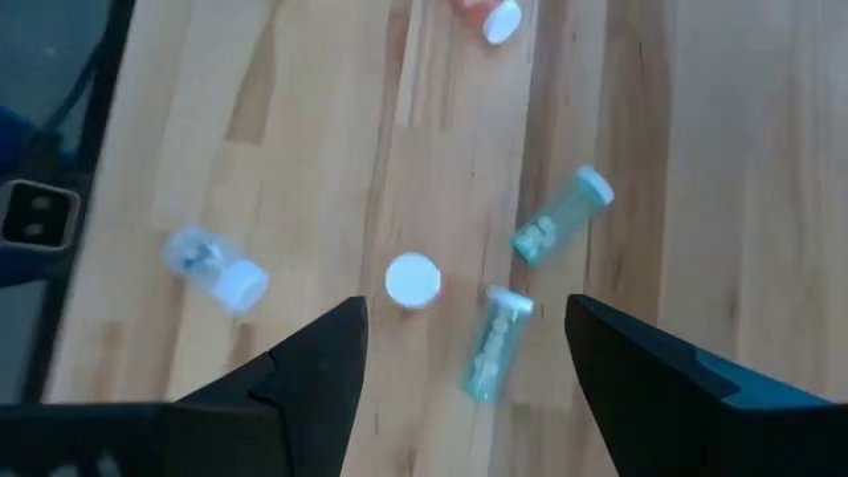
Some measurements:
> Is the white cap at (414, 276) positioned to the left or right of the gripper in this frame?
left
> How far ahead, along the approach direction, is the white cap at (414, 276) from the gripper fingers? Answer in mm. A rough figure will do. Leave out the unit.
100
